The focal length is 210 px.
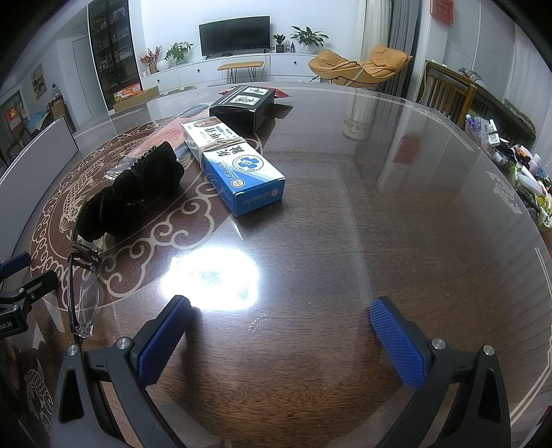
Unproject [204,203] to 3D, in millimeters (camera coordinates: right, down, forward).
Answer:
(-60, -26, 163)

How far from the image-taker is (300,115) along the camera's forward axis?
0.884 feet

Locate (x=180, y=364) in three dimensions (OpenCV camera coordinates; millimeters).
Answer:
(-55, 71, 93)

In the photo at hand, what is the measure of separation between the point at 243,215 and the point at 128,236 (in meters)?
0.100

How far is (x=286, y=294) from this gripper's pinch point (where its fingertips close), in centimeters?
1.0

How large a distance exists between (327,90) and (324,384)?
49.3cm

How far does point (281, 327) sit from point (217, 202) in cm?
10.7

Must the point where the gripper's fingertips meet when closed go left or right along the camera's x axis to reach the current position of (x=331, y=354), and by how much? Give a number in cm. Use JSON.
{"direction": "right", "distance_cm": 2.7}

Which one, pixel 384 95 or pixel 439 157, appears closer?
pixel 439 157

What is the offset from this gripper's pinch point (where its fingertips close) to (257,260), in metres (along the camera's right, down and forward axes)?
(-0.015, -0.021, 0.004)

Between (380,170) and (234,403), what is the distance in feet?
0.743

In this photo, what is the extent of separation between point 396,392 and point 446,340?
0.165ft

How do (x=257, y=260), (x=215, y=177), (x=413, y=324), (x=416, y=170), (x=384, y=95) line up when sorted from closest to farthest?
(x=413, y=324) → (x=257, y=260) → (x=215, y=177) → (x=416, y=170) → (x=384, y=95)

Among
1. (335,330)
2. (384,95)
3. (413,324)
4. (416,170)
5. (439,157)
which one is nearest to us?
(413,324)

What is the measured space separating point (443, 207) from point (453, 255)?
0.060 m

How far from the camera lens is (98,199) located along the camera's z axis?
11.3cm

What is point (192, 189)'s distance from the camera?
0.174 metres

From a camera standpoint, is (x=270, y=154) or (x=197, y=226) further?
(x=270, y=154)

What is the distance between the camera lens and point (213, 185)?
176mm

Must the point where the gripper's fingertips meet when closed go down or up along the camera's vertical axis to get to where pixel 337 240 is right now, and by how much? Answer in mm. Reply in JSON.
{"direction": "up", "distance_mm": 34}

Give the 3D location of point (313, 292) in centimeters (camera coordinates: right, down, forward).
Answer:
(2.0, 3.3, 12.1)

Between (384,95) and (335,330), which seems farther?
(384,95)

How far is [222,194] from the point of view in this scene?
0.156 m

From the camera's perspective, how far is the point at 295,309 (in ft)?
0.375

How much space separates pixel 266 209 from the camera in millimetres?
158

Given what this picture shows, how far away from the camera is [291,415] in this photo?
79mm

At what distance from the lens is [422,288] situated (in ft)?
0.389
